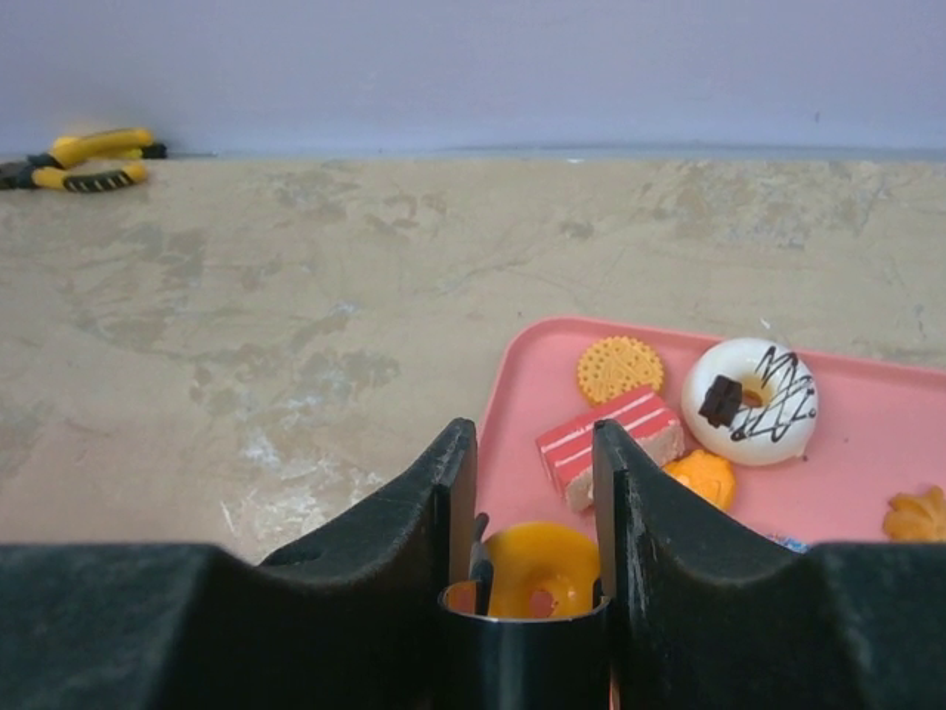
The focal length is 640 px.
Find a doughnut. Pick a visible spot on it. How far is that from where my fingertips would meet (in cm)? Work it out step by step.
Where the fingertips would meet: at (534, 431), depth ≈ 15.0 cm
Doughnut: at (748, 391), depth ≈ 32.1 cm
Forward = object depth - fingertip depth = 32.1 - 15.0 = 17.1 cm
Right of the fingertips ≈ 10.5 cm
Down from the fingertips ≈ -0.2 cm
Distance = √(forward² + right² + down²) = √(17.1² + 10.5² + (-0.2)²) = 20.1 cm
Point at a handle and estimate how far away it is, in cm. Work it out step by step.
Position in the image: (52, 178)
Edge pixels: (35, 182), (145, 176)
Size in pixels = √((145 - 35)² + (182 - 176)²) = 110 px
Real size ≈ 8.3 cm
Depth = focal length × real size / size in pixels = 640 × 8.3 / 110 = 48.3 cm
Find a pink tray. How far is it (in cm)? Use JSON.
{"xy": [900, 440], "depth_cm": 32.9}
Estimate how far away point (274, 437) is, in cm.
36.0
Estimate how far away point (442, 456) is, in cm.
11.6
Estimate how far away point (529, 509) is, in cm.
32.4
